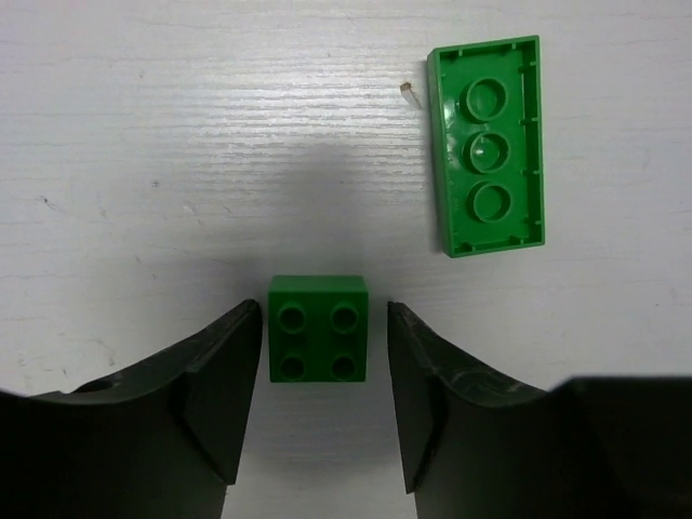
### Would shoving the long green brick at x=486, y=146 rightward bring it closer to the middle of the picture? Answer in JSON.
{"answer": "no"}

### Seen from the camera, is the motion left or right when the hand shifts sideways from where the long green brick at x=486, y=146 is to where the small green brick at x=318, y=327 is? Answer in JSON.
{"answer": "left"}

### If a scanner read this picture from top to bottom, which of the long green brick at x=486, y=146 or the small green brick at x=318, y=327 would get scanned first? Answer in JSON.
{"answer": "the long green brick"}

